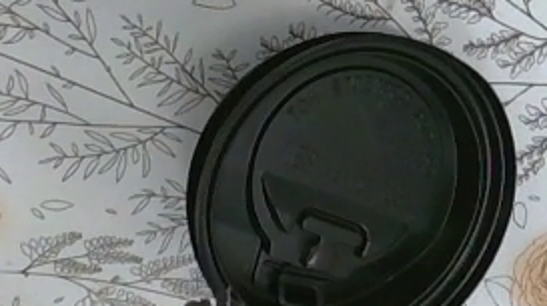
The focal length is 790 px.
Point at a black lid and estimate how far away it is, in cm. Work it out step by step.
Location: (353, 169)
Opposite edges: (242, 80), (463, 300)
Size in pixels = sqrt((463 - 242)**2 + (300 - 80)**2) = 312 px
Physical size ~ 8.9 cm
Distance = focal length * physical size / size in pixels = 790 * 8.9 / 312 = 22.5 cm
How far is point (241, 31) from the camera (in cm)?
22.0
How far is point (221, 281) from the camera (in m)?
0.227
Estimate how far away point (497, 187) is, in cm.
21.8
